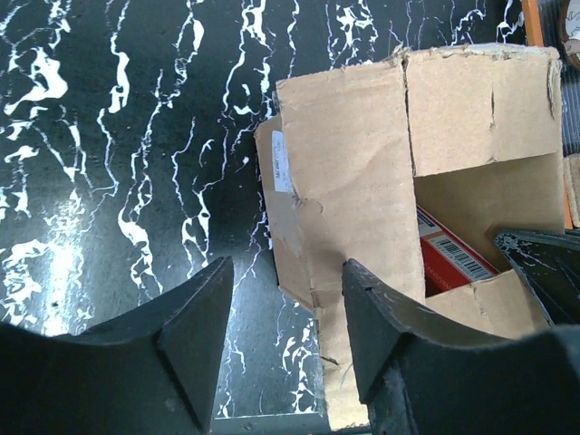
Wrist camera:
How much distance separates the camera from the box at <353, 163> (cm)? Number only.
14.4
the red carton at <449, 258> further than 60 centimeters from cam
no
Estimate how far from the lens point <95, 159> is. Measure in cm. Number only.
29.8
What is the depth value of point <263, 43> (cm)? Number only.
34.4
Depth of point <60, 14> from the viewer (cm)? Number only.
28.3
